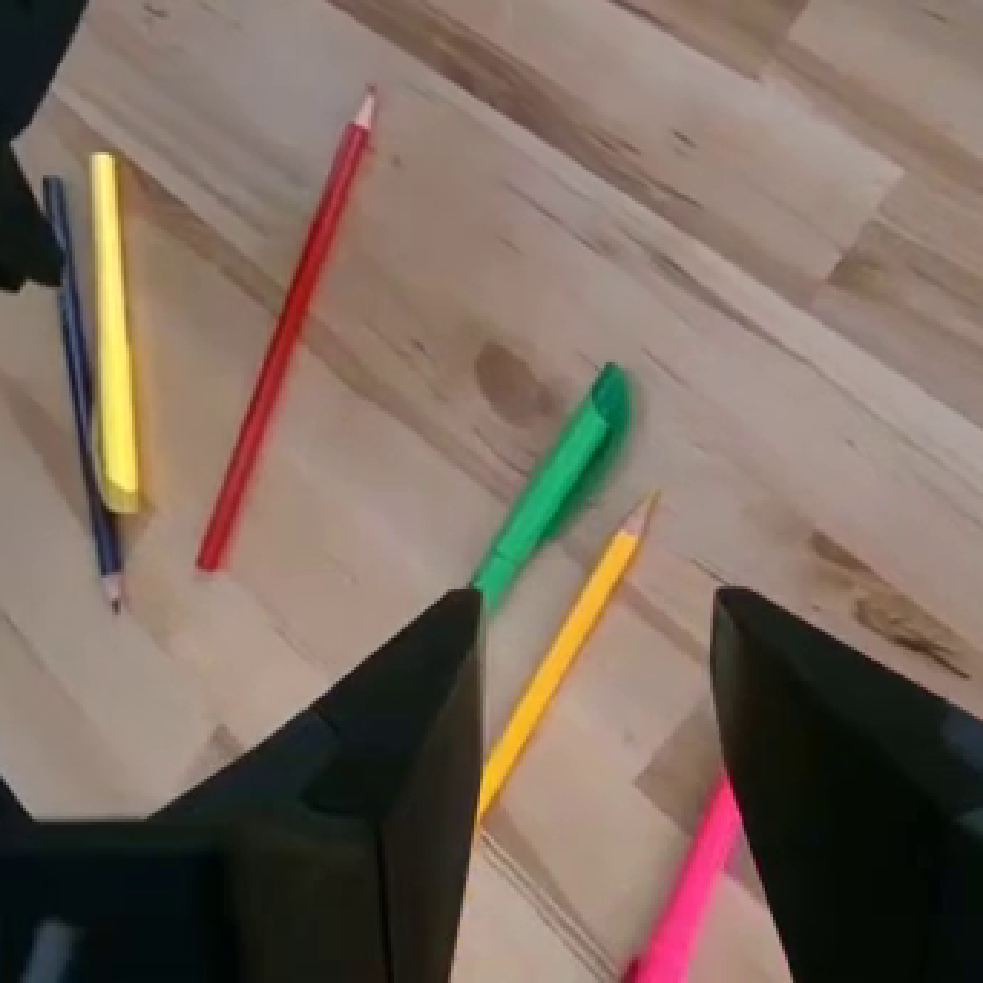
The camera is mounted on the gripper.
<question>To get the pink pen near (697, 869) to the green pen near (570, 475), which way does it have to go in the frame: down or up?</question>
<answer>up</answer>
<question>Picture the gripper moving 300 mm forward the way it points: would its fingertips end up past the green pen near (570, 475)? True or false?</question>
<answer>true</answer>
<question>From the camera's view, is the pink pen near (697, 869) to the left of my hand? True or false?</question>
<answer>false</answer>
